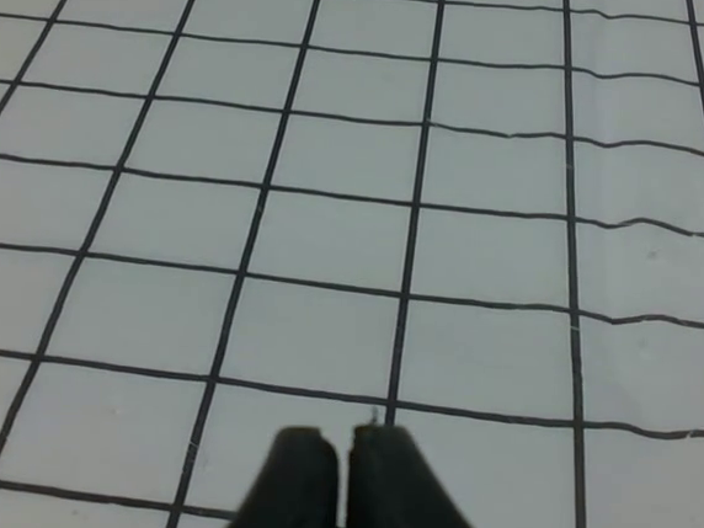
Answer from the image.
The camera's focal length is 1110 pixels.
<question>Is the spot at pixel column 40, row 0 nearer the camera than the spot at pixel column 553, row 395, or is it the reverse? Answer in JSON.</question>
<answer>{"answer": "spot at pixel column 553, row 395"}</answer>
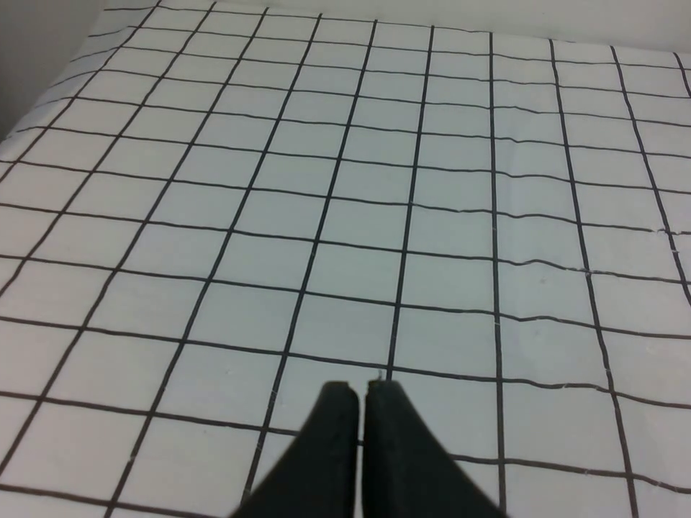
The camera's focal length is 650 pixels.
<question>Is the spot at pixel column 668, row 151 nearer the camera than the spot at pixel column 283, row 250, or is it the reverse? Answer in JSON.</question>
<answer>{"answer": "spot at pixel column 283, row 250"}</answer>
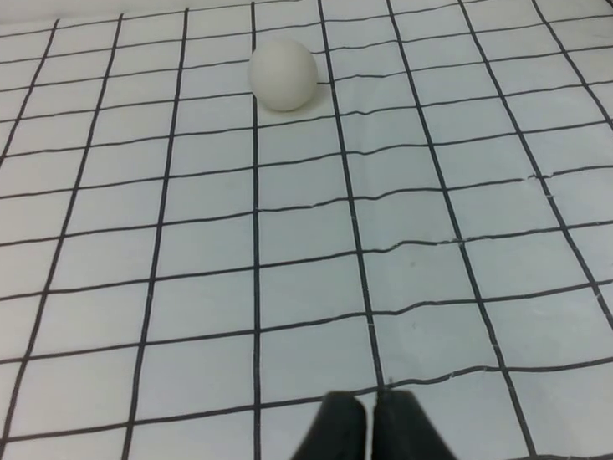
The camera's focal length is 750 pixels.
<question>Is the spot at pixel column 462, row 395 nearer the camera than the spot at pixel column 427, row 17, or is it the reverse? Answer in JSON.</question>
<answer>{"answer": "spot at pixel column 462, row 395"}</answer>
